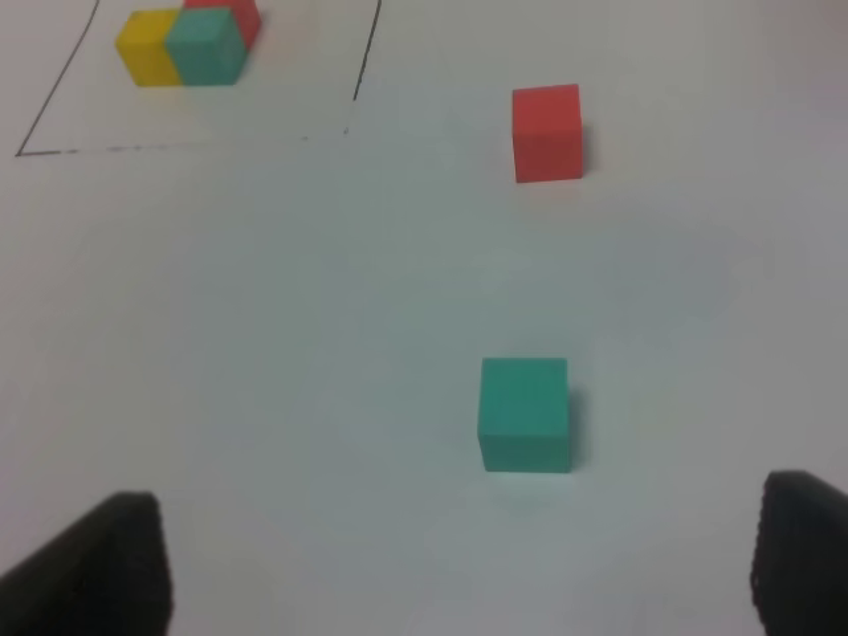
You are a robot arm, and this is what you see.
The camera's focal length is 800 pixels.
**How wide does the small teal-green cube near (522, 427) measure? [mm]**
40mm.

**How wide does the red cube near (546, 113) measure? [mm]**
40mm.

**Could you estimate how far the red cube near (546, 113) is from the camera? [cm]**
47.4cm.

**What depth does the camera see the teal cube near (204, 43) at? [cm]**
57.8cm.

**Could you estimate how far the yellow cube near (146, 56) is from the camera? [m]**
0.596m.

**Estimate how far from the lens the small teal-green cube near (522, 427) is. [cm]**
36.0cm.

